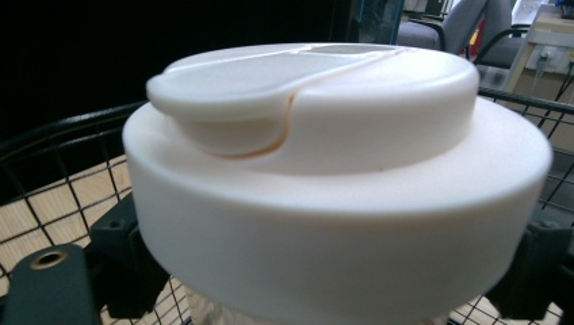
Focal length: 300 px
Assess if the spot at column 479, row 16 is at a larger distance from the camera than the spot at column 195, row 46. Answer yes or no.
=> Yes.
The spot at column 73, row 233 vs the spot at column 176, row 50, which is nearer the lens? Answer in a sentence.
=> The spot at column 73, row 233 is closer.
The spot at column 256, row 31 is how far from the camera? I need it in inches. Tell me briefly.
=> Depth: 49.3 inches.
